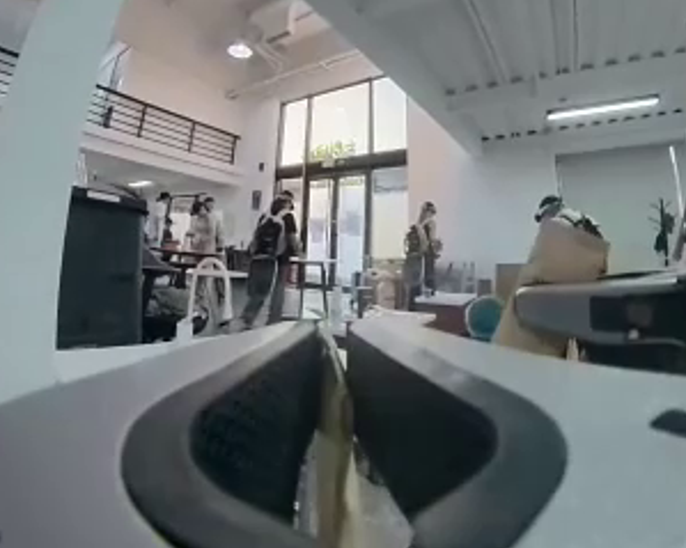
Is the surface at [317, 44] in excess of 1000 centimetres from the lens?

no

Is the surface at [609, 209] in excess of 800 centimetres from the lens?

no

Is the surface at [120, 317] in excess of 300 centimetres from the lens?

no

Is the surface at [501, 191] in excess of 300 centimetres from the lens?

yes

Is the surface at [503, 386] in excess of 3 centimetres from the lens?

yes

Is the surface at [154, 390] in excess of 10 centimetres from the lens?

no

